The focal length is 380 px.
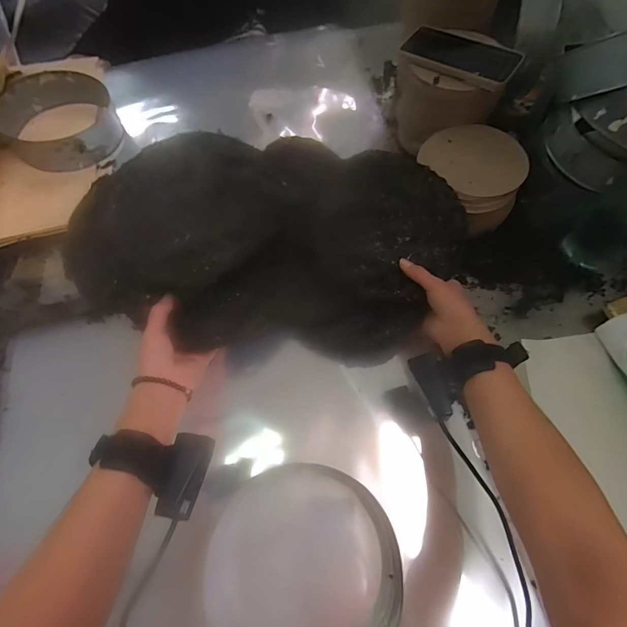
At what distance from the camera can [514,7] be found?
56.5cm

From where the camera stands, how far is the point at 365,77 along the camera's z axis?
29.19 inches

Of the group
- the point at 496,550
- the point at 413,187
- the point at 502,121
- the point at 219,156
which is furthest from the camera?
the point at 502,121

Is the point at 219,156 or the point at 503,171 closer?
the point at 219,156

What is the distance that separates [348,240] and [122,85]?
605mm

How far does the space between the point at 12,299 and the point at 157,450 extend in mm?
392

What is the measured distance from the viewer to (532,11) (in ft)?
1.818

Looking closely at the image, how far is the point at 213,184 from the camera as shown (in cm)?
44.4

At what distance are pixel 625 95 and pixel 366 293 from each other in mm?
365

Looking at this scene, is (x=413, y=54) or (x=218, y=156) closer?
(x=218, y=156)

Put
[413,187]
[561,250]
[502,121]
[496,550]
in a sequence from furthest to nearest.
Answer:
[502,121] → [561,250] → [413,187] → [496,550]

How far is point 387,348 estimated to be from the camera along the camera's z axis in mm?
483

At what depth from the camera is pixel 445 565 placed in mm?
418

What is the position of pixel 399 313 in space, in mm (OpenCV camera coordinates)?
(106, 0, 464)

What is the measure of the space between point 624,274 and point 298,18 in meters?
1.470

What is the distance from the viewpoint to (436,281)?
1.453 feet

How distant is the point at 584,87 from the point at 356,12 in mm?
1333

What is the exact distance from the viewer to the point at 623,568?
232mm

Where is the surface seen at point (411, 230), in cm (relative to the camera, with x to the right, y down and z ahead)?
(12.8, -10.9, 49.4)

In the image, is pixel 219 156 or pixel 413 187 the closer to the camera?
pixel 219 156

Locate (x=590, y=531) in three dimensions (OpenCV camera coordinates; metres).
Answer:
(0.184, 0.144, 0.250)

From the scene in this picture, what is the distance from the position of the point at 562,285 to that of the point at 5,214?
2.817 ft

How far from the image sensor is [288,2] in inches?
54.63
